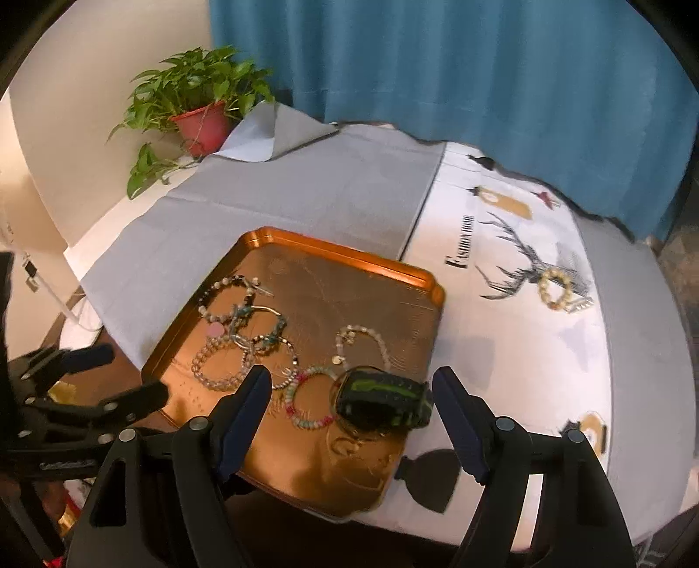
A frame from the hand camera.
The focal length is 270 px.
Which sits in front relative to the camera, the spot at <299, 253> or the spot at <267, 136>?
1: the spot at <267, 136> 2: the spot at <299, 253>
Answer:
2
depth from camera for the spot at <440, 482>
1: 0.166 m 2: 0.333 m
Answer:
1
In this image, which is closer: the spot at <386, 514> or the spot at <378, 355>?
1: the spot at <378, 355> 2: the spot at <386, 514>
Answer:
2
